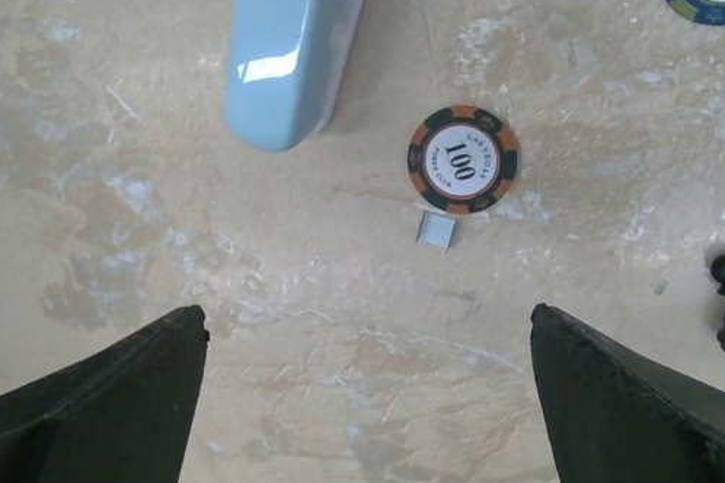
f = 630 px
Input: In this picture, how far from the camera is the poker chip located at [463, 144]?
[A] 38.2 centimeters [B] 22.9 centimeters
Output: [B]
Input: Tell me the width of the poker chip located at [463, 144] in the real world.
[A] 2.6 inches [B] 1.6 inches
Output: [B]
